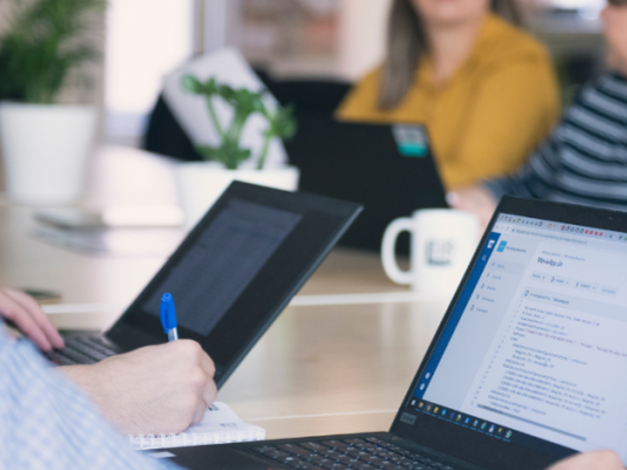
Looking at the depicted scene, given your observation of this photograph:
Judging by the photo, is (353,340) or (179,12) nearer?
(353,340)

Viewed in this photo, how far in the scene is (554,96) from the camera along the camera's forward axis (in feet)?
8.28

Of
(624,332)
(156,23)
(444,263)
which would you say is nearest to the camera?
(624,332)

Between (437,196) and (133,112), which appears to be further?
(133,112)

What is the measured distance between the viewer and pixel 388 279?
1.64 metres

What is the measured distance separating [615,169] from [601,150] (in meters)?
0.07

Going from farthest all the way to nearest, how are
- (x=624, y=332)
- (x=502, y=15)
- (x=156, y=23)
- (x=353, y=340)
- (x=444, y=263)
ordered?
(x=156, y=23) → (x=502, y=15) → (x=444, y=263) → (x=353, y=340) → (x=624, y=332)

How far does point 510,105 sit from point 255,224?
143 centimetres

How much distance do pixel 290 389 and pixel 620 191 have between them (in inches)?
52.1

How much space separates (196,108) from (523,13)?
114cm

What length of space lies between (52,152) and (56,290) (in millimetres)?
965

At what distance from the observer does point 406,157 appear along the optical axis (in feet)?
5.48

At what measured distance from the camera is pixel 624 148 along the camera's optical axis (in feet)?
7.09

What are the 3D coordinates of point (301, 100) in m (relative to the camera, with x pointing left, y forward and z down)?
(0.04, 3.32, -0.45)

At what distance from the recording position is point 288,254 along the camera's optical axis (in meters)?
1.00

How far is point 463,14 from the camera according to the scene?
97.1 inches

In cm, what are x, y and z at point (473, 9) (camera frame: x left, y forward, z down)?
(-40, 250, -56)

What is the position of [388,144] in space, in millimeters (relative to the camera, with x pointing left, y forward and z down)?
(-126, 1685, -152)

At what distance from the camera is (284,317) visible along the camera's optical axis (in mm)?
1335

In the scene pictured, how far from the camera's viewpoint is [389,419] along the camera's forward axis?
894 mm

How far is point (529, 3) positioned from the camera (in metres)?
5.24

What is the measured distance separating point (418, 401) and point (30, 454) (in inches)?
15.2

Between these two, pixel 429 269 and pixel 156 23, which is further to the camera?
pixel 156 23
